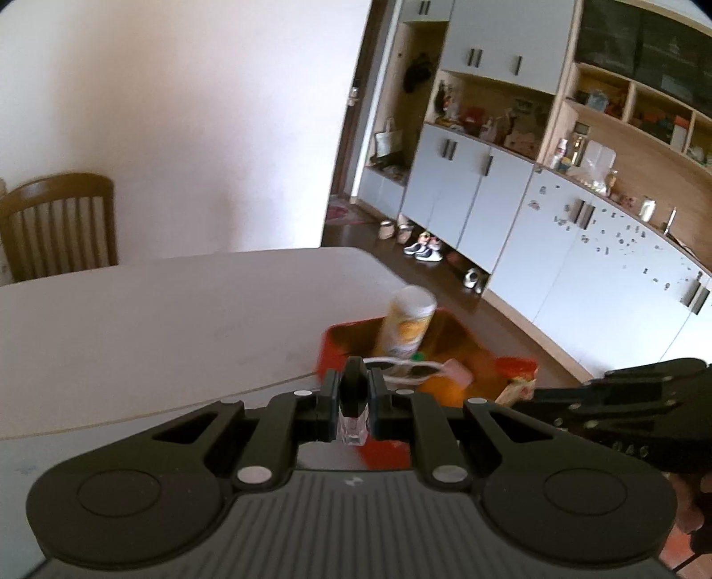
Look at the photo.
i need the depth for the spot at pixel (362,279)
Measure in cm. 58.6cm
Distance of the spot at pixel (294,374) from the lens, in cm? 37.6cm
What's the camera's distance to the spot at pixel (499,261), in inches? 79.9in
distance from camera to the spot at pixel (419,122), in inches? 105.6in
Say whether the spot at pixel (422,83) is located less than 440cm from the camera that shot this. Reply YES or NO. YES
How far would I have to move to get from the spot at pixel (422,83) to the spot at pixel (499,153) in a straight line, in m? 1.257m
